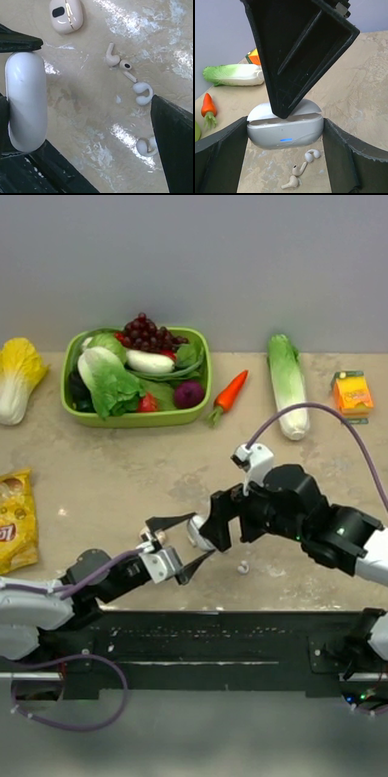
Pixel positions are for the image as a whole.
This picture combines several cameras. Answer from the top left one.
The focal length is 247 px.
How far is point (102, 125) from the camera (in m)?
0.32
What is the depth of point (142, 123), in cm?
30.2
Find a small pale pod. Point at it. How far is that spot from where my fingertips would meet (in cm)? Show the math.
Where the fingertips would meet: at (80, 101), depth ≈ 14.9 cm
Small pale pod: at (66, 13), depth ≈ 32.2 cm
Forward = object depth − fingertip depth = 32.2 − 14.9 = 17.3 cm
Right of the fingertips ≈ -1.9 cm
Down from the fingertips ≈ -9.4 cm
Distance = √(forward² + right² + down²) = √(17.3² + (-1.9)² + (-9.4)²) = 19.8 cm
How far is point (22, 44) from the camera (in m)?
0.15
